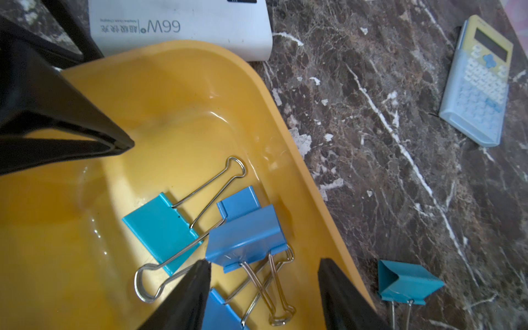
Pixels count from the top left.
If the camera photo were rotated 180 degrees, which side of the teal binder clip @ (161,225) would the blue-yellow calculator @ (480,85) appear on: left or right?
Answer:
Left
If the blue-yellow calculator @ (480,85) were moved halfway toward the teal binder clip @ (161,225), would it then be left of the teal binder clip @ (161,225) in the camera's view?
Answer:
No
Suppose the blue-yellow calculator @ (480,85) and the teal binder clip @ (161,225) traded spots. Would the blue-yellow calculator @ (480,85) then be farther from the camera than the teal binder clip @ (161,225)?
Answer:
No
